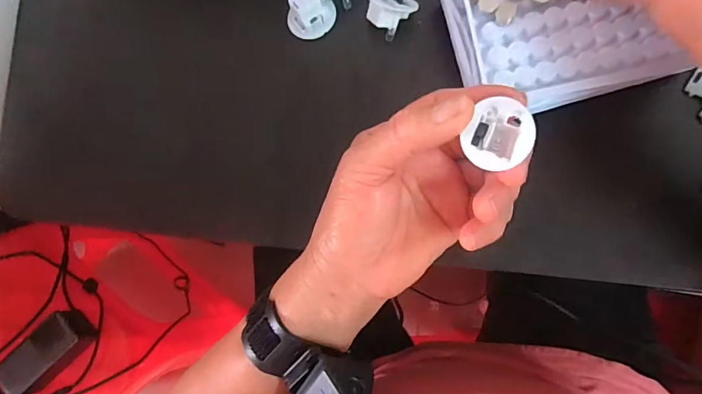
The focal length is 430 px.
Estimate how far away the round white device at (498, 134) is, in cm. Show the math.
Endpoints: (459, 135), (536, 135)
Actual size: about 3.6 cm
Size in pixels = 536 - 459 = 77 px
Depth = focal length * actual size / size in pixels = 430 * 3.6 / 77 = 20.1 cm
